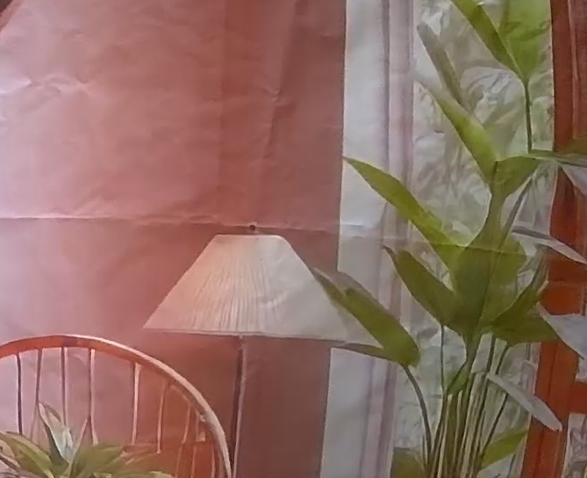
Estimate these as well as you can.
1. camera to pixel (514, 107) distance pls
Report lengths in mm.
Roughly 779 mm.
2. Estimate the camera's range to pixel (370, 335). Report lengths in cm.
Roughly 76.3 cm.
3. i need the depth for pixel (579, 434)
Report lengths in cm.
Roughly 78.6 cm.
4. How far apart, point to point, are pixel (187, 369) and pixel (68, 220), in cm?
Roughly 22.4 cm.
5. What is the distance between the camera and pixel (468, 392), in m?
Roughly 0.774 m.
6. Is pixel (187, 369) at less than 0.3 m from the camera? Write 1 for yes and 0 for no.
0
